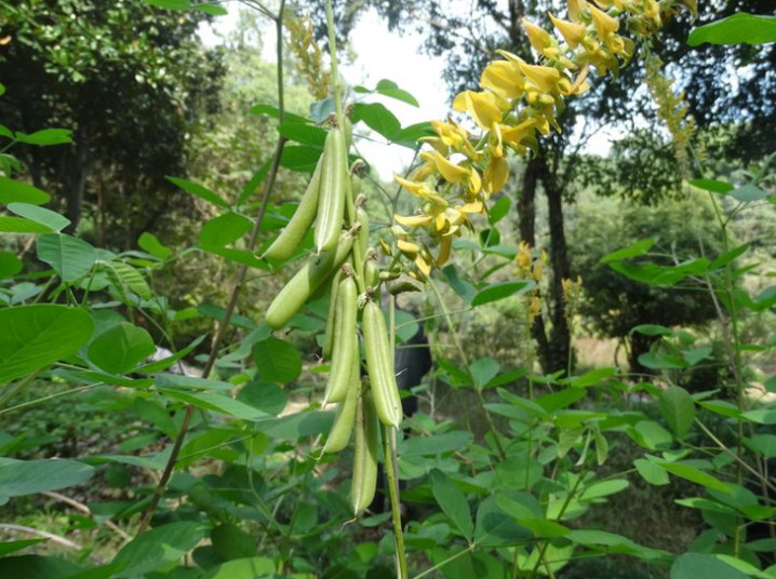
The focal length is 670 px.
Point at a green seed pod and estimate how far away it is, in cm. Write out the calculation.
Location: (380, 366)
Endpoints: (369, 301), (391, 426)
Size in the image = sqrt((391 - 369)^2 + (426 - 301)^2) = 127 px
Real size: about 4.0 cm
Distance = focal length * real size / size in the image = 670 * 4.0 / 127 = 21.1 cm
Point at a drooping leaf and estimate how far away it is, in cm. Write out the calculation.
Location: (159, 547)
Endpoints: (116, 574), (205, 526)
Size in the image = sqrt((205 - 116)^2 + (574 - 526)^2) = 101 px
Real size: about 4.2 cm
Distance = focal length * real size / size in the image = 670 * 4.2 / 101 = 27.9 cm
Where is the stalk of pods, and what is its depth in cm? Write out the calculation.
Location: (346, 311)
Endpoints: (330, 130), (372, 499)
Size in the image = sqrt((372 - 330)^2 + (499 - 130)^2) = 371 px
Real size: about 12.4 cm
Distance = focal length * real size / size in the image = 670 * 12.4 / 371 = 22.4 cm
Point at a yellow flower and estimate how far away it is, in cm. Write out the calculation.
Location: (481, 107)
Endpoints: (454, 99), (503, 113)
Size in the image = sqrt((503 - 454)^2 + (113 - 99)^2) = 51 px
Real size: about 1.8 cm
Distance = focal length * real size / size in the image = 670 * 1.8 / 51 = 23.6 cm
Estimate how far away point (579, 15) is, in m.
0.25
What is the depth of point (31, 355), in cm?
20.3
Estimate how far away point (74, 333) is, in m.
0.20
